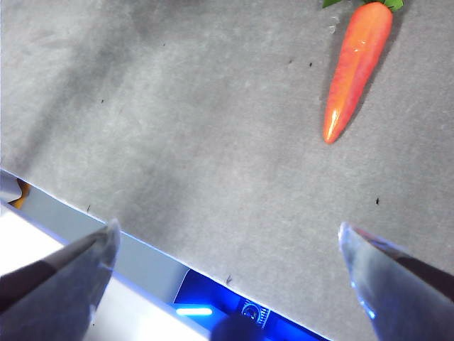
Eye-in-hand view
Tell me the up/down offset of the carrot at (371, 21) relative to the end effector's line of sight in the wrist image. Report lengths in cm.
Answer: Just 9.3 centimeters up.
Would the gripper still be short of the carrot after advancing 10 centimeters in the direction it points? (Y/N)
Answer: Y
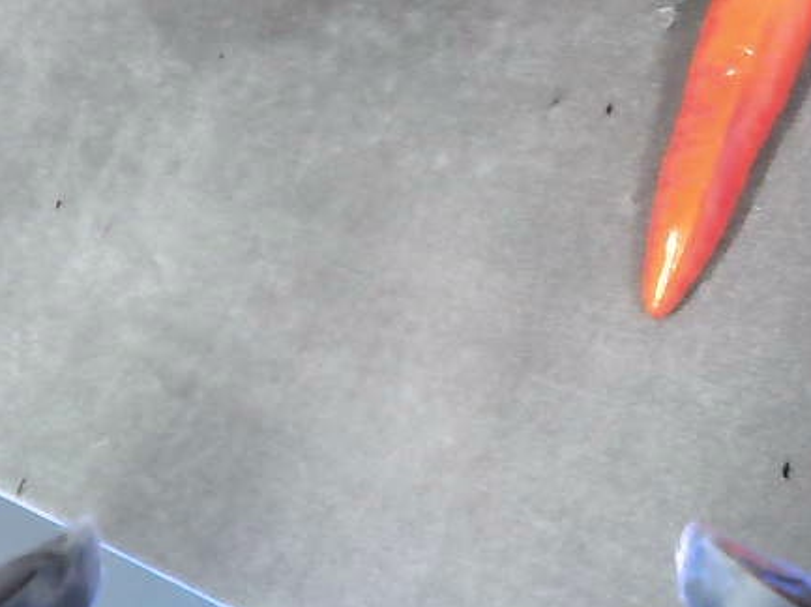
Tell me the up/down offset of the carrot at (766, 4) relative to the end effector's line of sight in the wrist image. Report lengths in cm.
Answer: Just 9.0 centimeters up.
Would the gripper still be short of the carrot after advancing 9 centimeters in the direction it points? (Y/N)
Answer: Y
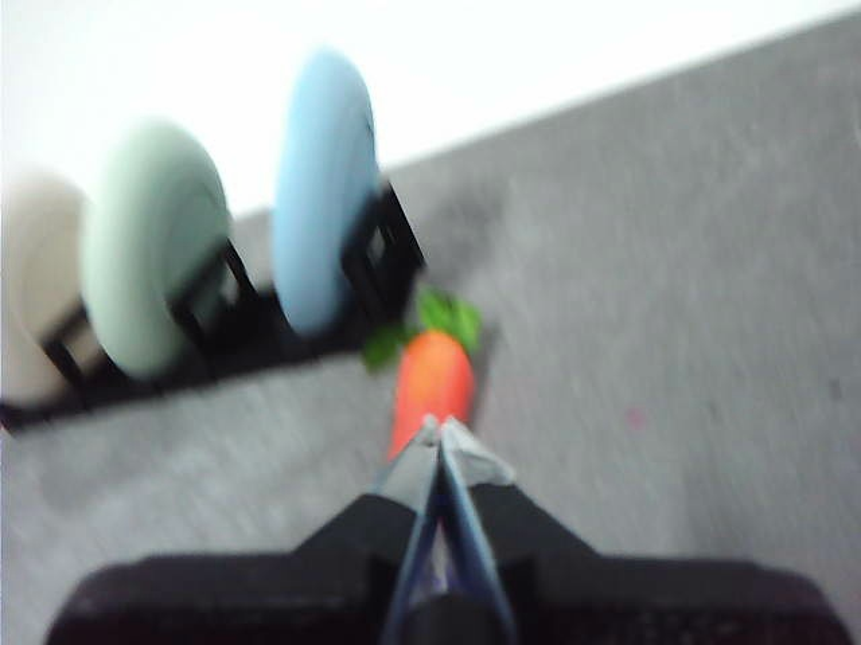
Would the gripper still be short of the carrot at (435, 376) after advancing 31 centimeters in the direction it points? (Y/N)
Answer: N
